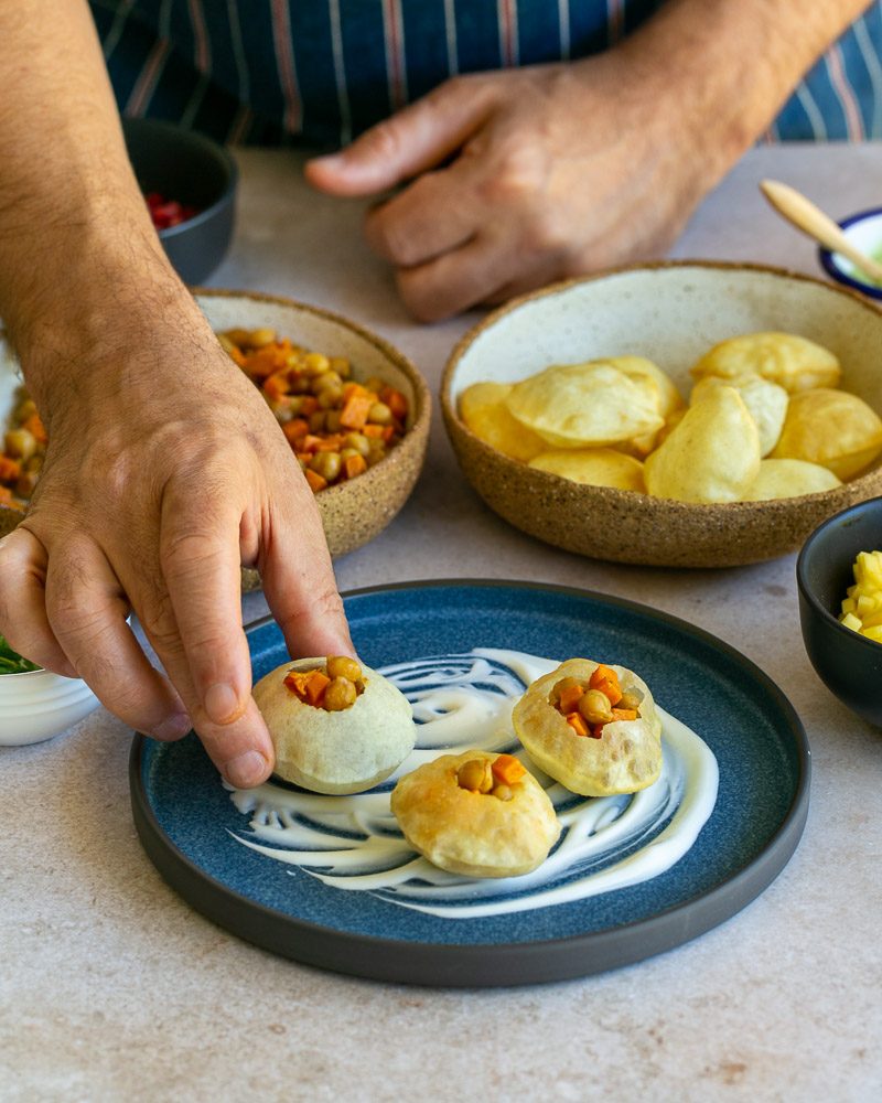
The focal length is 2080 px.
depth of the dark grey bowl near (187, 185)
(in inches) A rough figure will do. Estimated at 42 in.
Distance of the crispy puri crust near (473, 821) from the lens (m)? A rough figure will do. Roughly 0.63 m.
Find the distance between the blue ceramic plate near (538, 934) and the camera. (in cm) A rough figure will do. Depth: 61 cm.
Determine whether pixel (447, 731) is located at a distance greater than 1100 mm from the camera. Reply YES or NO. NO
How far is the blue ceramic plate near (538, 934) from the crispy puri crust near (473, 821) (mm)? approx 39 mm
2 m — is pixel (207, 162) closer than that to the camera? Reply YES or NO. YES
